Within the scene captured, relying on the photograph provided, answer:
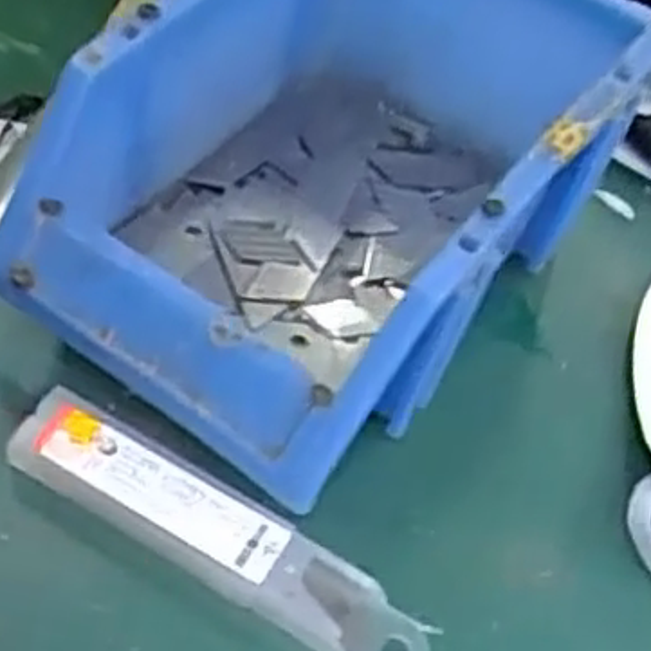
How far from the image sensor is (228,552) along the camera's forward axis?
12.20 inches

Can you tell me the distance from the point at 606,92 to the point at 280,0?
11.1cm

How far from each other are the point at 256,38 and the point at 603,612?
21.0cm

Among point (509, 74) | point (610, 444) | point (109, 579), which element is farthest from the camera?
point (509, 74)

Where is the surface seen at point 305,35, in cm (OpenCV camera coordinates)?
(-0.8, -9.6, 41.2)

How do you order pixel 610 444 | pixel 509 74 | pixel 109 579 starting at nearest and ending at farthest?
pixel 109 579 → pixel 610 444 → pixel 509 74

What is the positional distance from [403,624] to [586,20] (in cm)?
19.5

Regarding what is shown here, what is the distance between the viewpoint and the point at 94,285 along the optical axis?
325 millimetres

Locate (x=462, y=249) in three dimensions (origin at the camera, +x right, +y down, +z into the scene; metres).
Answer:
(0.033, -0.018, 0.304)

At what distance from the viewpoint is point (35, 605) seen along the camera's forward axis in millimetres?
301

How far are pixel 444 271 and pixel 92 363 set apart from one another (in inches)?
4.16

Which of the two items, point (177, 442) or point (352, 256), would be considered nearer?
point (177, 442)

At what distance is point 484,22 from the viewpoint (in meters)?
0.403

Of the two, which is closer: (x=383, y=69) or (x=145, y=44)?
(x=145, y=44)

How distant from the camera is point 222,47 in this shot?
1.255 feet

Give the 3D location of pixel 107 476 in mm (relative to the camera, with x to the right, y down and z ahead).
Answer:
(-60, 42, 318)

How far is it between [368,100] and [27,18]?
3.722 feet

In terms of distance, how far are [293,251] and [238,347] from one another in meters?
0.079

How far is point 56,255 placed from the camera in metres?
0.327

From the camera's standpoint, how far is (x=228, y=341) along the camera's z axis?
31.5 centimetres

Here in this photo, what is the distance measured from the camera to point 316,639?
1.003ft

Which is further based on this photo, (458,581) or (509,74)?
(509,74)

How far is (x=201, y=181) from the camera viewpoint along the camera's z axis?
39.8cm
